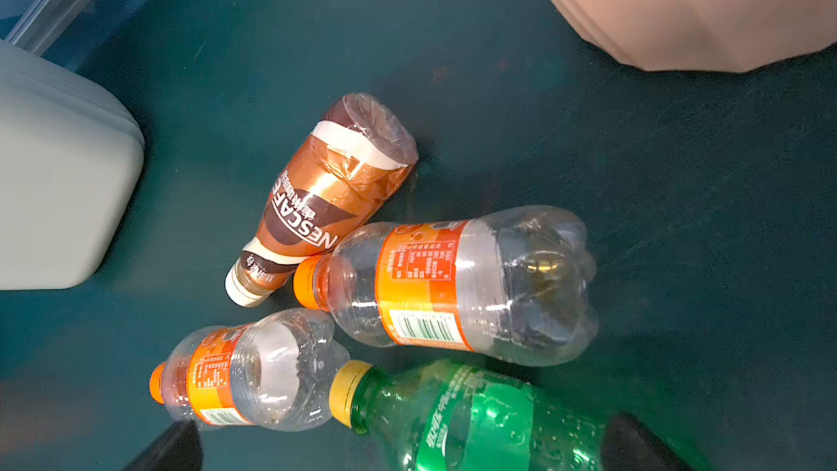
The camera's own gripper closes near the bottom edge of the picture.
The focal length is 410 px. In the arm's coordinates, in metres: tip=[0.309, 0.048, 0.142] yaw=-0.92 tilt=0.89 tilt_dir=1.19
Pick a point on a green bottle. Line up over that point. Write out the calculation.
Green bottle: pixel (491, 454)
Where the gripper would land: (497, 394)
Offset right in the picture: about 0.000 m
Offset up in the picture: about -0.019 m
Picture right, in the arm's axes = (cos(yaw), sin(yaw)) = (cos(-0.92), sin(-0.92)) = (0.606, -0.796)
Picture up, in the arm's axes = (-sin(yaw), cos(yaw)) = (0.796, 0.606)
Move = offset right * picture right + offset up * picture up = 0.000 * (0.606, -0.796) + (-0.019) * (0.796, 0.606) = (-0.015, -0.012) m
New position = tip + move = (0.309, 0.048) + (-0.015, -0.012) = (0.294, 0.036) m
Length of the move = sqrt((-0.015)^2 + (-0.012)^2) = 0.019 m
Lined up before moving (within 0.02 m)? 0.019 < 0.02, so yes
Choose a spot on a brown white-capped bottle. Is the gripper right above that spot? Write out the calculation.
Brown white-capped bottle: pixel (354, 161)
Where the gripper would land: (497, 394)
Offset right in the picture: about -0.063 m
Offset up in the picture: about 0.103 m
Picture right, in the arm's axes = (cos(yaw), sin(yaw)) = (cos(-0.92), sin(-0.92)) = (0.606, -0.796)
Picture up, in the arm's axes = (-sin(yaw), cos(yaw)) = (0.796, 0.606)
Move = offset right * picture right + offset up * picture up = -0.063 * (0.606, -0.796) + 0.103 * (0.796, 0.606) = (0.044, 0.113) m
New position = tip + move = (0.309, 0.048) + (0.044, 0.113) = (0.353, 0.161) m
Length of the move = sqrt(0.044^2 + 0.113^2) = 0.121 m
Lined up (within 0.02 m)? 0.121 >= 0.02, so no
